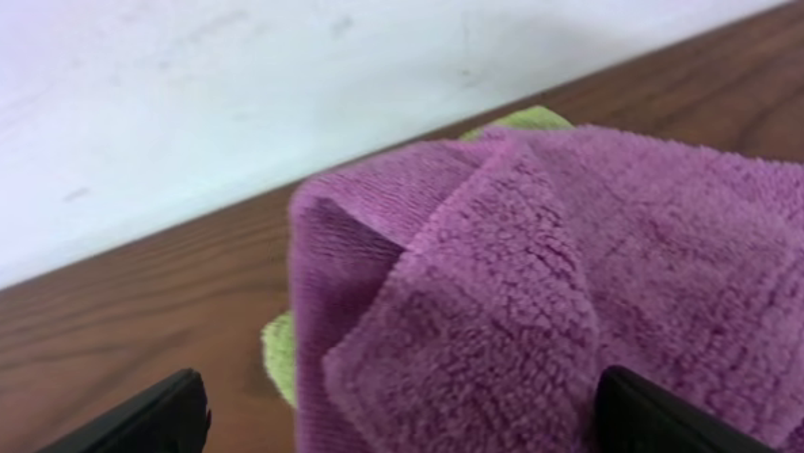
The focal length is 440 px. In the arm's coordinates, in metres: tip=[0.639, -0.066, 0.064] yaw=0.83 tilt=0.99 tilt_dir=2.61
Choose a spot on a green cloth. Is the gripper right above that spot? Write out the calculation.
Green cloth: at (278, 337)
Where the gripper would land: (453, 439)
Error right in the picture ≈ -0.054 m
Error up in the picture ≈ 0.031 m
Picture right, in the arm's axes = (cos(yaw), sin(yaw)) = (cos(0.83), sin(0.83)) = (0.675, 0.738)
Picture up, in the arm's axes = (-sin(yaw), cos(yaw)) = (-0.738, 0.675)
Move = error right · picture right + error up · picture up = -0.054 · (0.675, 0.738) + 0.031 · (-0.738, 0.675) = (-0.059, -0.019) m
New position = tip + move = (0.639, -0.066) + (-0.059, -0.019) = (0.580, -0.085) m
Length of the move = √((-0.059)² + (-0.019)²) = 0.062 m
Lined up (within 0.02 m)? 0.062 ≥ 0.02, so no
